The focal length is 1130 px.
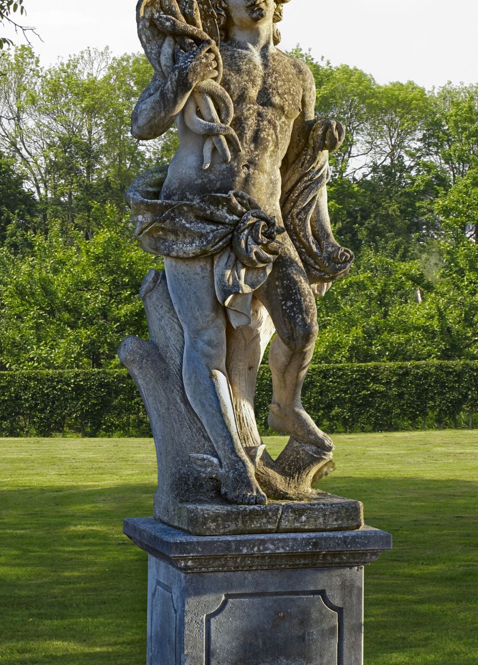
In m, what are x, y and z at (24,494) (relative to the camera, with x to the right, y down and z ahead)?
(-3.28, 2.48, 17.13)

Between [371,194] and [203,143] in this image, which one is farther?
[371,194]

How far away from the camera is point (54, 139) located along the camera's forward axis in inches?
1886

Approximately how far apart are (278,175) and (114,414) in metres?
22.7

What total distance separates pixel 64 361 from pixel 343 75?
2507 cm

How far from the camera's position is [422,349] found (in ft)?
112

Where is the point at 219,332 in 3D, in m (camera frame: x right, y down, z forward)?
(-0.09, 0.00, 5.22)

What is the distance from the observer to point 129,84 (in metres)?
48.7

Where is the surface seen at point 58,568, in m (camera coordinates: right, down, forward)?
(-1.86, 2.42, 11.50)

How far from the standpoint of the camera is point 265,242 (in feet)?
16.7

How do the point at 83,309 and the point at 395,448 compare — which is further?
the point at 83,309

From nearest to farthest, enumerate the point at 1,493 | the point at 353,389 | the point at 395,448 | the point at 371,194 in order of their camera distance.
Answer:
the point at 1,493 < the point at 395,448 < the point at 353,389 < the point at 371,194

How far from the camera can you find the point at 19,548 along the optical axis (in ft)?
41.5

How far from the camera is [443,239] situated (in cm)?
4381

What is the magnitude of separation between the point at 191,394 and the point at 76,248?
103ft

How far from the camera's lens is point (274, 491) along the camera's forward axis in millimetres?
5210

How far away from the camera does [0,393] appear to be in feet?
90.6

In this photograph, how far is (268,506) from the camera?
194 inches

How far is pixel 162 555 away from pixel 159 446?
0.62 metres

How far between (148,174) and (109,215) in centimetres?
2918

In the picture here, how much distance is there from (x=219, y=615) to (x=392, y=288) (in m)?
33.0

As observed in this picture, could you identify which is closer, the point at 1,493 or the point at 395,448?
the point at 1,493

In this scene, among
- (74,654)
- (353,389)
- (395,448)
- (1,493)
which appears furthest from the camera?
(353,389)
